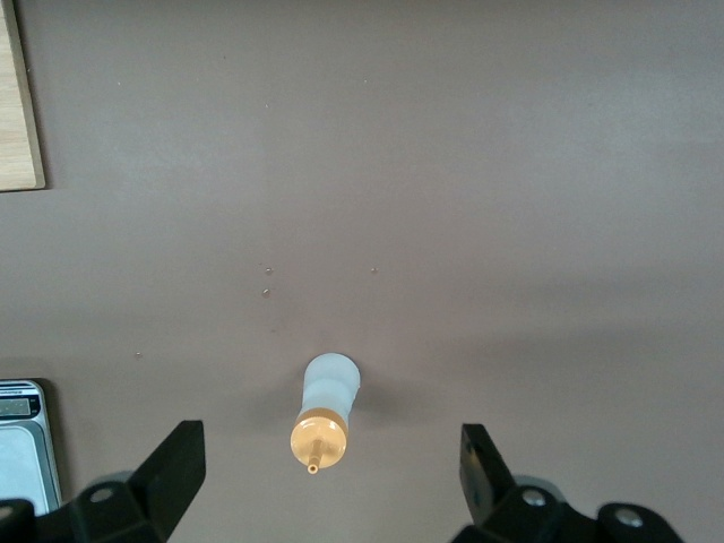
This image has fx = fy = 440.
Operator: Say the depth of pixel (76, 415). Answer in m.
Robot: 0.581
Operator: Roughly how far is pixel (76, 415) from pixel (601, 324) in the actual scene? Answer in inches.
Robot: 27.5
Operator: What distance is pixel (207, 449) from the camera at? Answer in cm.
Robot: 58.7
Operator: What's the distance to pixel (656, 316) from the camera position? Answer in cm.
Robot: 54.8
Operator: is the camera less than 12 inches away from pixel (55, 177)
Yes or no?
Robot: no
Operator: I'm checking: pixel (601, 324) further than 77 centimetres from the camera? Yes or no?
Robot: no
